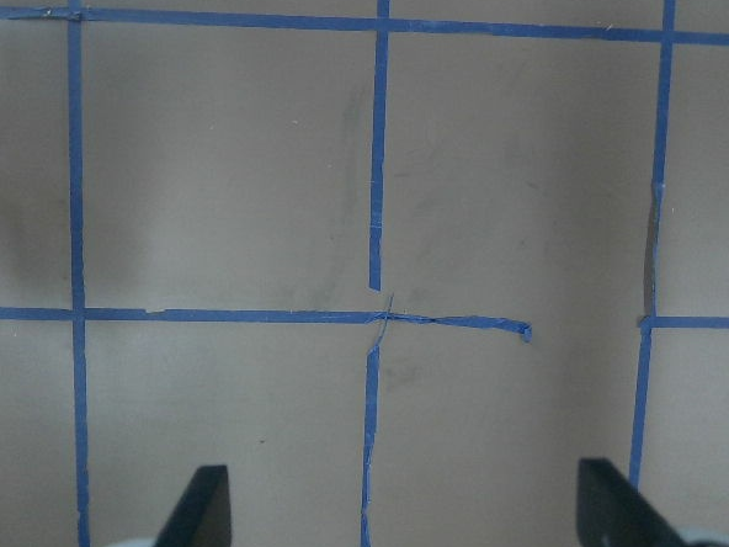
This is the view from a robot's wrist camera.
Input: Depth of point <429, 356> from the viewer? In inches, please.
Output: 19.3 inches
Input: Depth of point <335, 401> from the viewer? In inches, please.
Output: 19.3 inches
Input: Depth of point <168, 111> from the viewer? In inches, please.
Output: 17.8 inches
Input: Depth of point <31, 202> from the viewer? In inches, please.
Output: 17.9 inches
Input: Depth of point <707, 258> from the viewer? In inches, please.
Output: 19.4 inches
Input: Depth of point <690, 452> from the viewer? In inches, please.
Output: 20.3 inches
